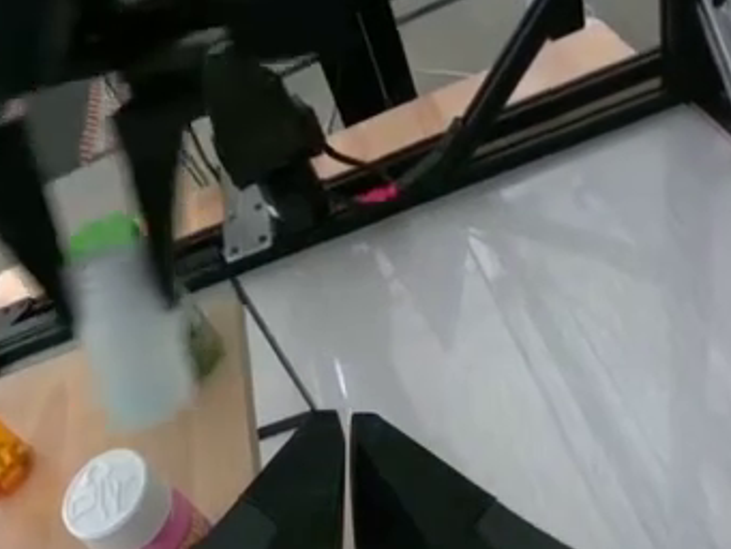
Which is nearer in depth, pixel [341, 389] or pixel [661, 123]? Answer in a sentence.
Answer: Between pixel [661, 123] and pixel [341, 389], the nearer to the camera turns out to be pixel [341, 389].
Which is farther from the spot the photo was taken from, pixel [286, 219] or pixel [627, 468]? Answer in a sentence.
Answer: Of pixel [286, 219] and pixel [627, 468], the more distant from the viewpoint is pixel [286, 219].
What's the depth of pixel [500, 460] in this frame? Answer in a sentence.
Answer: The camera is separated from pixel [500, 460] by 18.1 inches.
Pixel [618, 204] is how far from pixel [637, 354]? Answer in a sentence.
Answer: Measured in 3D, the distance from pixel [637, 354] to pixel [618, 204] is 5.9 inches.
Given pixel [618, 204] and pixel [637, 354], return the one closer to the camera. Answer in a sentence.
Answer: Between pixel [618, 204] and pixel [637, 354], the one closer to the camera is pixel [637, 354].
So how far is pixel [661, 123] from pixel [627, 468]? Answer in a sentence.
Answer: A string stretched from pixel [661, 123] to pixel [627, 468] would measure 13.2 inches.
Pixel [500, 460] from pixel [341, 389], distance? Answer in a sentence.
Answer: A straight line from pixel [500, 460] to pixel [341, 389] would be 5.4 inches long.
